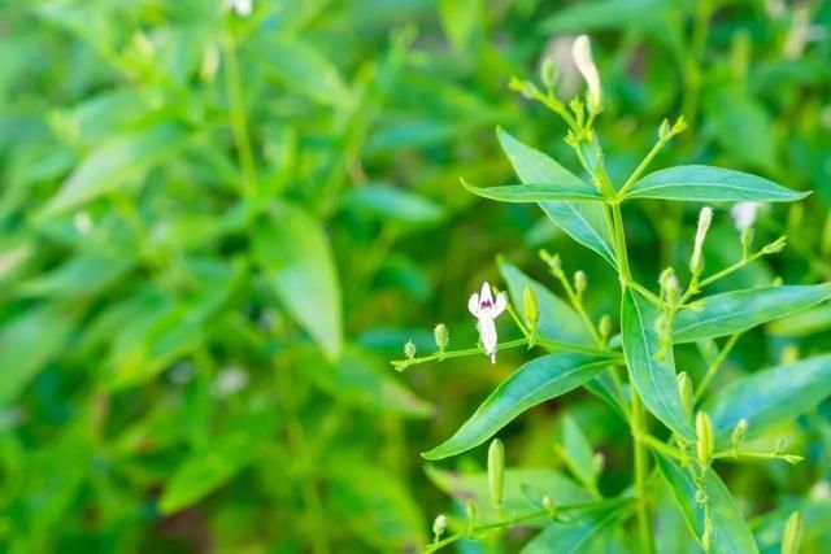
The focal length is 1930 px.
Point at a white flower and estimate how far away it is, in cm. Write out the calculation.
Position in the image: (487, 317)
Edges: (486, 282), (491, 362)
Size in pixels = sqrt((491 - 486)^2 + (362 - 282)^2) = 80 px
True size ≈ 1.7 cm
Distance from the camera = focal length * true size / size in pixels = 1930 * 1.7 / 80 = 41.0 cm
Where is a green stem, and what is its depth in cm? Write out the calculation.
Position in the image: (239, 117)
Edges: (226, 34), (251, 196)
Size in pixels = sqrt((251 - 226)^2 + (196 - 34)^2) = 164 px
True size ≈ 5.2 cm
Distance from the camera = focal length * true size / size in pixels = 1930 * 5.2 / 164 = 61.2 cm
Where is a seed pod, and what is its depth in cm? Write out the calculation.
Position in the image: (496, 471)
Edges: (496, 439), (496, 506)
Size in pixels = 506 - 439 = 67 px
True size ≈ 1.5 cm
Distance from the camera = focal length * true size / size in pixels = 1930 * 1.5 / 67 = 43.2 cm
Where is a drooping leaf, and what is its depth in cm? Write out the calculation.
Position in the image: (521, 397)
Edges: (425, 457), (597, 357)
Size in pixels = sqrt((597 - 425)^2 + (457 - 357)^2) = 199 px
True size ≈ 4.2 cm
Distance from the camera = focal length * true size / size in pixels = 1930 * 4.2 / 199 = 40.7 cm
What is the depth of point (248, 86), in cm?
62.9
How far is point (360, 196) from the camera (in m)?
0.638
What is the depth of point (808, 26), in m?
0.687
